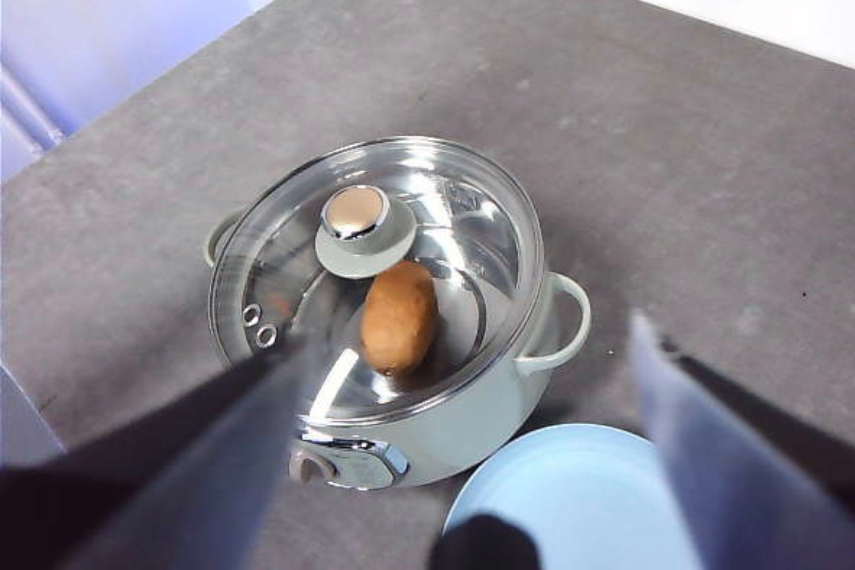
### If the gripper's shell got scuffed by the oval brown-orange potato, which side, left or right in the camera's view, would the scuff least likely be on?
Right

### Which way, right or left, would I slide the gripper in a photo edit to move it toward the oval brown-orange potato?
Left

